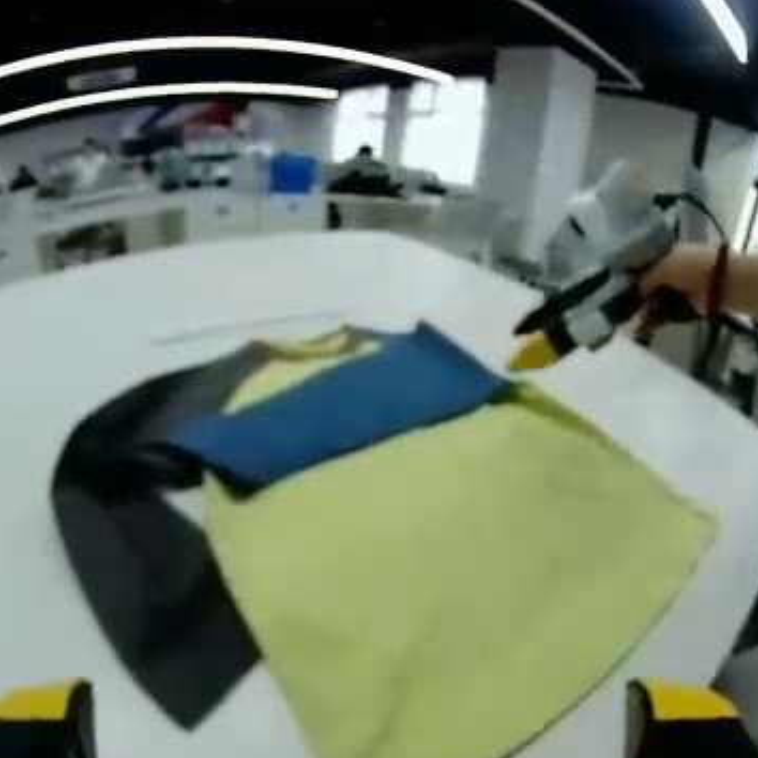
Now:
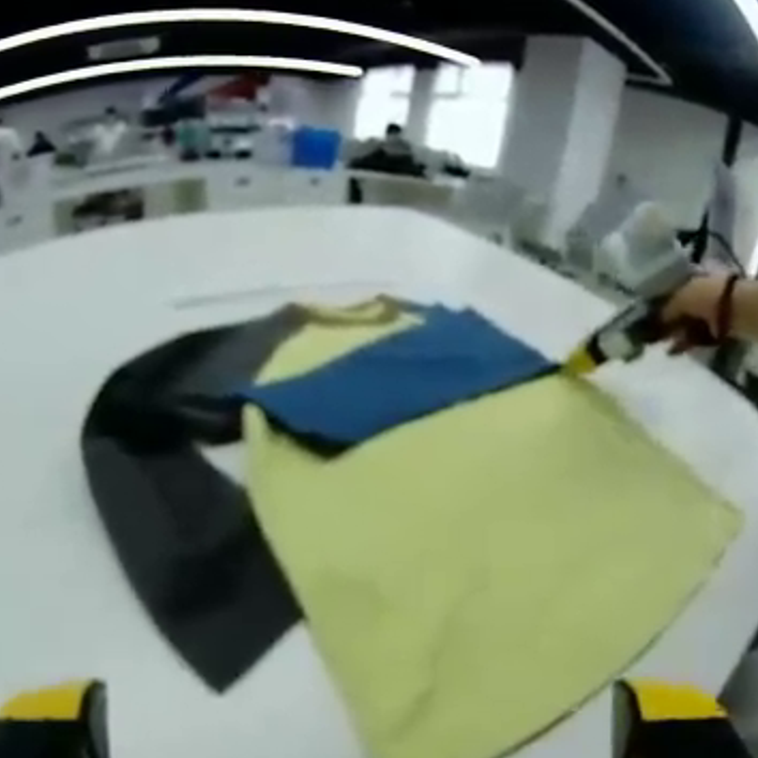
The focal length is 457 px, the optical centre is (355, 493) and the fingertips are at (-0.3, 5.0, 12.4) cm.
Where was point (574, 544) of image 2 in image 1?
[539, 565]
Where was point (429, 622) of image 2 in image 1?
[388, 654]
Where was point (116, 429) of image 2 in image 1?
[83, 479]
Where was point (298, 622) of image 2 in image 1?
[258, 661]
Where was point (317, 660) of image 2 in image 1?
[278, 698]
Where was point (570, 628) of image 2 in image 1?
[536, 650]
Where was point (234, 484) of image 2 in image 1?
[194, 528]
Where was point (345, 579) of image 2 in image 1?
[304, 616]
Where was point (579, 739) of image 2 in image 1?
out of view
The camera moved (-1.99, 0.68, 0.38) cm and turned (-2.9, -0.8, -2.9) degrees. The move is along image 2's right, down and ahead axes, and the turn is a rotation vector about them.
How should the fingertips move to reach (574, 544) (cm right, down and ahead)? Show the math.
Same point in image 1: (539, 565)
Lens distortion: too large to triangulate
Estimated depth ~ 25.6 cm
Right of the camera ~ 13.5 cm
Down from the camera ~ 3.2 cm
From the fingertips = (right, down, depth) - fingertips = (13.5, 3.2, 25.6) - (-0.3, 5.0, 12.4) = (13.8, -1.8, 13.2) cm
Between the fingers? no
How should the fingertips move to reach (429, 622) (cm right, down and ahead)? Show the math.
Same point in image 1: (388, 654)
Lens distortion: small
With the camera's turn undone = (388, 654) rotated by (2.9, 0.8, 2.9) degrees = (386, 630)
Shift in x = 386 - 429 = -43 px
Pixels from centre = 386 - 355 = 31 px
Depth = (focal length * move right - pixels from centre * move ahead) / shift = (457 * (-1.99) - 31 * 0.38) / (-43) = (-909.43 - 11.78) / (-43) = -921.21 / (-43) = 21.4 cm
Right of the camera ~ 3.6 cm
Down from the camera ~ 6.3 cm
From the fingertips = (right, down, depth) - fingertips = (3.6, 6.3, 21.4) - (-0.3, 5.0, 12.4) = (3.9, 1.3, 9.0) cm
Between the fingers? no
